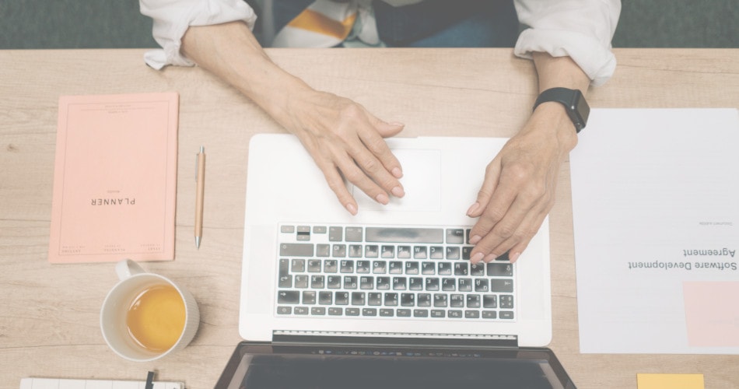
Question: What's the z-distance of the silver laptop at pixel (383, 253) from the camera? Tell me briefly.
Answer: About 0.630 m.

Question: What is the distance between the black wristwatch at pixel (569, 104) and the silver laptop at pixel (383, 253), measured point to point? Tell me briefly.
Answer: 0.274 m or so.

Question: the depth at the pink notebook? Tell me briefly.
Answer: 0.671 m, roughly.

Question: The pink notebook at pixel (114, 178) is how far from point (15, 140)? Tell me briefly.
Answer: Roughly 0.144 m.

